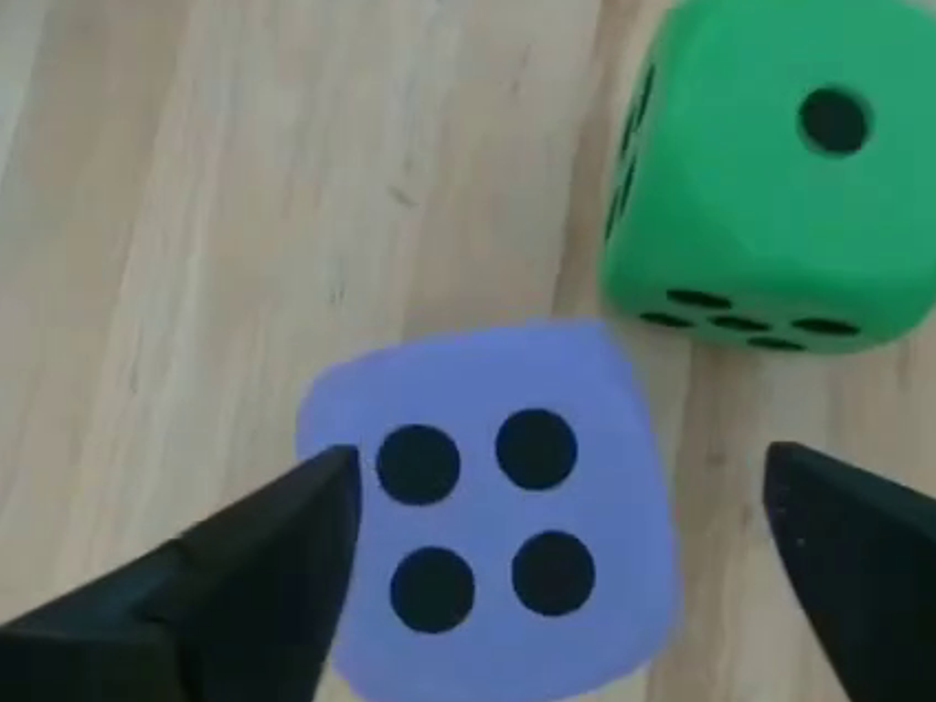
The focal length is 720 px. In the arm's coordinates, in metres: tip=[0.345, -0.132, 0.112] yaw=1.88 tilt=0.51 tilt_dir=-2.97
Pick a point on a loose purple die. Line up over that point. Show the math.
Loose purple die: pixel (491, 517)
Where the gripper would land: (533, 465)
Error right in the image ≈ -0.009 m
Error up in the image ≈ -0.011 m
Image right, in the arm's axes = (cos(yaw), sin(yaw)) = (cos(1.88), sin(1.88)) = (-0.304, 0.953)
Image up, in the arm's axes = (-sin(yaw), cos(yaw)) = (-0.953, -0.304)
Move = error right · image right + error up · image up = -0.009 · (-0.304, 0.953) + (-0.011) · (-0.953, -0.304) = (0.013, -0.005) m
New position = tip + move = (0.345, -0.132) + (0.013, -0.005) = (0.358, -0.137) m
Length of the move = √(0.013² + (-0.005)²) = 0.014 m
Lined up to begin with (within 0.02 m)? 0.014 < 0.02, so yes
